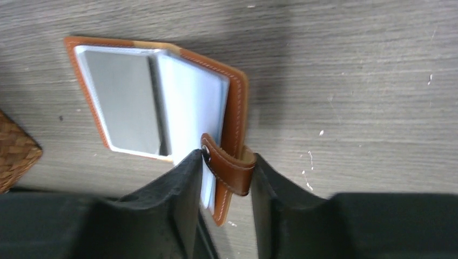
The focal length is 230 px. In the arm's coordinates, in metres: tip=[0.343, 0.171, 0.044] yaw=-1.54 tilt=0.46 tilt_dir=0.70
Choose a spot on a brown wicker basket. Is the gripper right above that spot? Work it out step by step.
Brown wicker basket: at (21, 153)
Going straight down, the gripper lands at: (225, 156)
Offset right in the image ≈ -0.232 m
Offset up in the image ≈ -0.054 m
Image right, in the arm's axes = (cos(yaw), sin(yaw)) = (cos(-1.54), sin(-1.54)) = (0.031, -1.000)
Image up, in the arm's axes = (-sin(yaw), cos(yaw)) = (1.000, 0.031)
Move = offset right × image right + offset up × image up = -0.232 × (0.031, -1.000) + (-0.054) × (1.000, 0.031) = (-0.061, 0.230) m
Goal = tip + move = (0.343, 0.171) + (-0.061, 0.230) = (0.282, 0.401) m
Distance to move = √((-0.061)² + 0.230²) = 0.238 m
Lined up (within 0.02 m)? 0.238 ≥ 0.02, so no
